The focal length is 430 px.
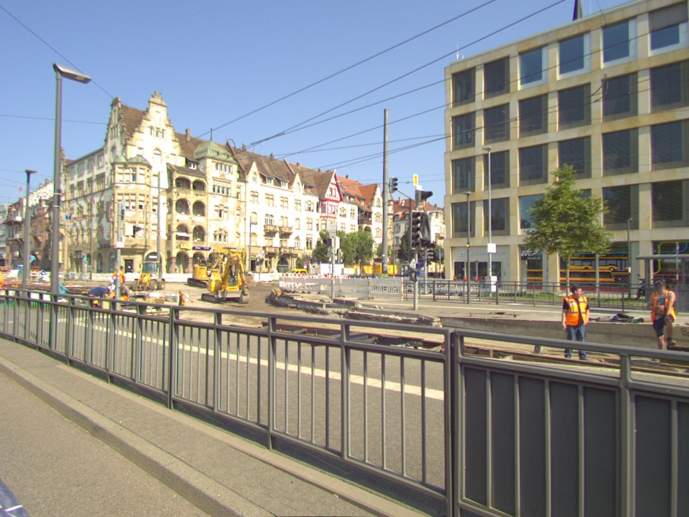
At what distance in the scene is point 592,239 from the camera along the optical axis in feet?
81.4

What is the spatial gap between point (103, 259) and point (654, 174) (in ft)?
202

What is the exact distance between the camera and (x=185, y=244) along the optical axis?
195 ft

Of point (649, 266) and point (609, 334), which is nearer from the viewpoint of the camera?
point (609, 334)

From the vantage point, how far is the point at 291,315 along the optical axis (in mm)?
19420

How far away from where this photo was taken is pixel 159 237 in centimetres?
5837

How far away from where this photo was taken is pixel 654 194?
29.3 metres

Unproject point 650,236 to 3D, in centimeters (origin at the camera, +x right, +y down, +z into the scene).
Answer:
(1977, -140, 2908)

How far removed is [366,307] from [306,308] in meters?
4.22

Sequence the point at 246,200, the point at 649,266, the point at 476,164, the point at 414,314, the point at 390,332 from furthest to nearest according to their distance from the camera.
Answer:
1. the point at 246,200
2. the point at 476,164
3. the point at 649,266
4. the point at 414,314
5. the point at 390,332

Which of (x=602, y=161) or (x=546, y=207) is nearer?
(x=546, y=207)

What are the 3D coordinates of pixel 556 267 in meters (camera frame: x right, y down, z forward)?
(15.48, 0.66, 32.58)

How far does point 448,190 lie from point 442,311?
80.5ft

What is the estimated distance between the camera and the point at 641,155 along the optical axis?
2952 centimetres

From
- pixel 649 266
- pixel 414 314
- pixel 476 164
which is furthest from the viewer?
pixel 476 164

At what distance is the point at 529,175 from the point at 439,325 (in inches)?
951

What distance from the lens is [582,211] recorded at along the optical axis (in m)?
25.7

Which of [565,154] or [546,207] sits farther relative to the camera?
[565,154]

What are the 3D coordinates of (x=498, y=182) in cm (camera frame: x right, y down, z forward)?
(1235, -603, 3557)

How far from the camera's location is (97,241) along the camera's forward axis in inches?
2381

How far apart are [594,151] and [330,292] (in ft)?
70.7

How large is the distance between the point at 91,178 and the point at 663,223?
6839 centimetres

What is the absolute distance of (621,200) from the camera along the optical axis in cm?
3038
